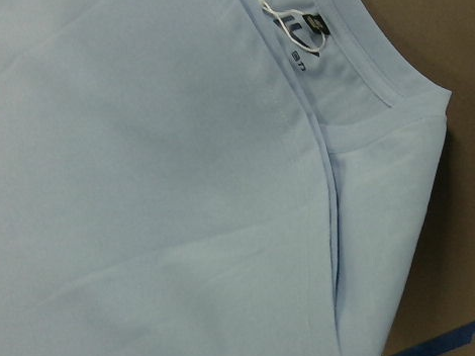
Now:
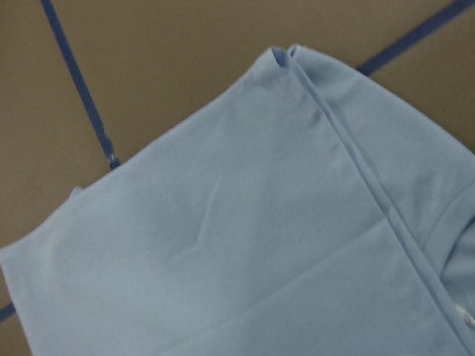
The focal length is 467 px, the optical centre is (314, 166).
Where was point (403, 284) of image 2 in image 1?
out of view
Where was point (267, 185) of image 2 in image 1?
out of view
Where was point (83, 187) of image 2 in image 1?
out of view
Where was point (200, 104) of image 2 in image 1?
out of view
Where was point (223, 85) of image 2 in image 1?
out of view
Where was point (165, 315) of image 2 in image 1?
out of view
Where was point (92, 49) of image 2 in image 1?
out of view
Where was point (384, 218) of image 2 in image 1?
out of view
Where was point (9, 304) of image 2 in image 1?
out of view
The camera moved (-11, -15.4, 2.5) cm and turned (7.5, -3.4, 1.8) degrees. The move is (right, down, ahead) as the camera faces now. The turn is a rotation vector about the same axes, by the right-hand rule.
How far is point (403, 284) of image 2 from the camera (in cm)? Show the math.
In image 1: out of view, so can't triangulate
Depth by eye: about 30.0 cm
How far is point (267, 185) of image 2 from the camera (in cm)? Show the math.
In image 1: out of view, so can't triangulate
Depth by eye: about 33.7 cm
